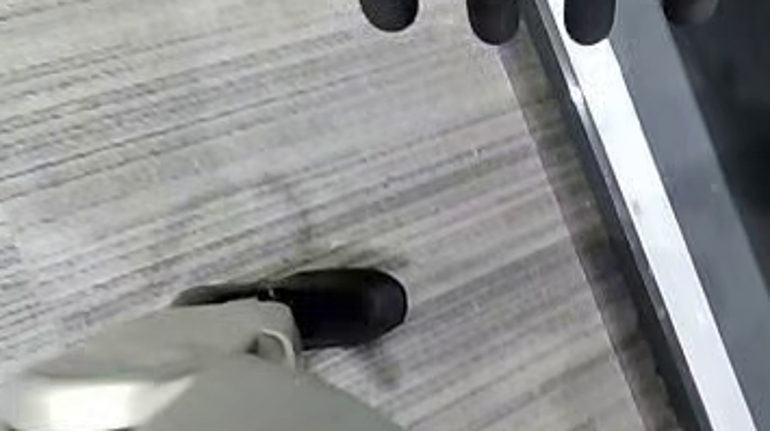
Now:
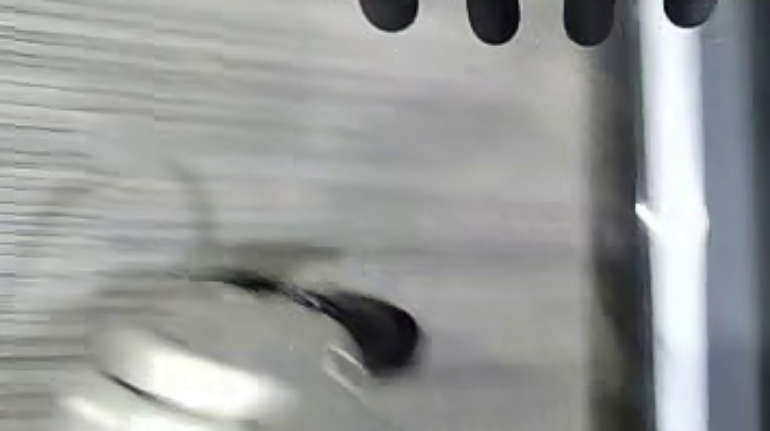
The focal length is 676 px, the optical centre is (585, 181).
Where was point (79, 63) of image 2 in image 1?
out of view
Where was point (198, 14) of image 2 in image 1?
[56, 69]
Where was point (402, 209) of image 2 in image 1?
[349, 186]
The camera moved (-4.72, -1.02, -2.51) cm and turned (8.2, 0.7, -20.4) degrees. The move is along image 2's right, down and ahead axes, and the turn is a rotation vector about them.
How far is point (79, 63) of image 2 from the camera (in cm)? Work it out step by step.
In image 1: out of view, so can't triangulate
Depth by eye: about 49.5 cm
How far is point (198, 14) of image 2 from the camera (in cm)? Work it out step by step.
In image 1: (56, 69)
Lens distortion: small
With the camera's turn undone = (56, 69) rotated by (-8.2, -0.7, 20.4) degrees = (114, -10)
Parallax in x = 114 - 198 = -84 px
Pixels from centre = 114 - 585 = -471 px
Depth = (focal length * move right - pixels from centre * move ahead) / parallax = (676 * (-4.72) - (-471) * (-2.51)) / (-84) = (-3190.72 - 1182.21) / (-84) = -4372.93 / (-84) = 52.1 cm
